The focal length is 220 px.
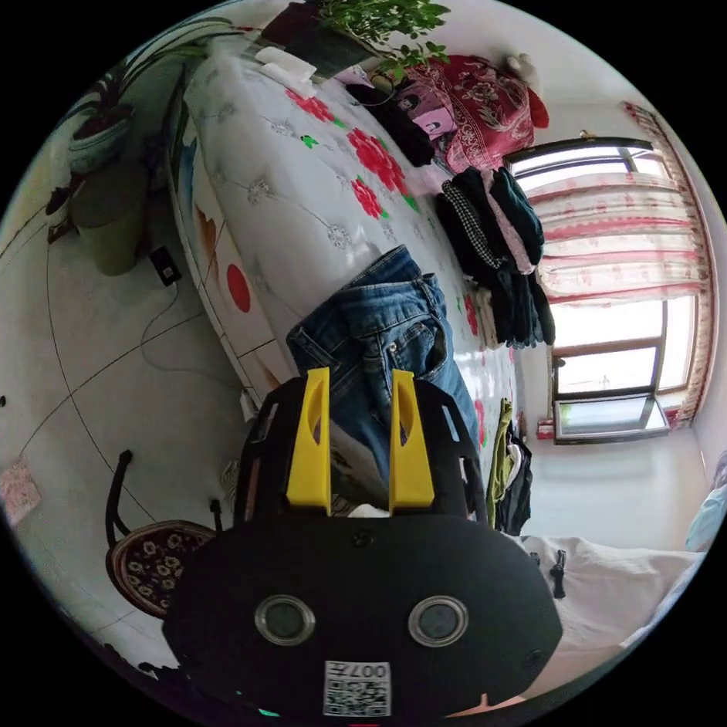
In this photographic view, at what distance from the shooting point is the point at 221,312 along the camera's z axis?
42.4cm

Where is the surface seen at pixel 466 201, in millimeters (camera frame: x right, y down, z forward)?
(284, -456, 465)

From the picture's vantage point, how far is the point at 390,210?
32.7cm

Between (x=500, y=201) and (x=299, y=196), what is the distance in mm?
511

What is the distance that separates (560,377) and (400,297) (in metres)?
2.479

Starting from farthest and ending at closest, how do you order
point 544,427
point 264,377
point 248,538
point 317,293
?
point 544,427 > point 264,377 > point 317,293 > point 248,538

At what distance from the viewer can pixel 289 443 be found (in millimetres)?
76

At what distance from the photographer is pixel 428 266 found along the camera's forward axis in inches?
16.21

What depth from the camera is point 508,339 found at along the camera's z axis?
2.199 feet

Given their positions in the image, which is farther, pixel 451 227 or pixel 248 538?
pixel 451 227

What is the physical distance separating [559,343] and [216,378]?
2629 mm

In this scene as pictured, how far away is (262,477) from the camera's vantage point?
0.064m

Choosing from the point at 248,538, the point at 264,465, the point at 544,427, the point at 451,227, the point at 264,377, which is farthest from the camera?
the point at 544,427

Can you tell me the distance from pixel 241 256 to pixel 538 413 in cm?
266.7

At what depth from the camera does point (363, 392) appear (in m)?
0.209

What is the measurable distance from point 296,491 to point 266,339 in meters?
0.290

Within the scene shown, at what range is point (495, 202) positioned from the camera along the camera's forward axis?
398 millimetres

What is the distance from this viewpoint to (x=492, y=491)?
0.659 metres

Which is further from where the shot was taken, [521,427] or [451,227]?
[521,427]

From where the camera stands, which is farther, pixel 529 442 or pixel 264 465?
pixel 529 442

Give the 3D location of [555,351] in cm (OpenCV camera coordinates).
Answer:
(188.9, -13.4, 162.8)

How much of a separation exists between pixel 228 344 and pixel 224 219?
350mm

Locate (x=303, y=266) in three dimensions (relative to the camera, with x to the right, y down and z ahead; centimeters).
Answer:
(-6.2, -10.0, 20.8)
